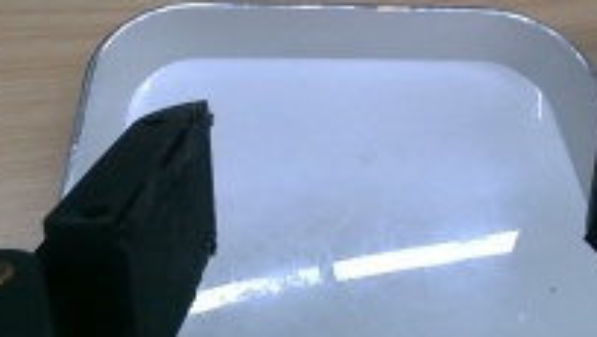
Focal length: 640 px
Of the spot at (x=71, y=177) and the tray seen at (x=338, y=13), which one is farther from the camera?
the tray seen at (x=338, y=13)
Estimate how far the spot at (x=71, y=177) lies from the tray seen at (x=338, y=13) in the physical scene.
~0.094 m
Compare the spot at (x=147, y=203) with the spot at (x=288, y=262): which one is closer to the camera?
the spot at (x=147, y=203)
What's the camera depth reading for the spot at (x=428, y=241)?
~0.176 m
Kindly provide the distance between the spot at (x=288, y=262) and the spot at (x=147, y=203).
~0.098 m
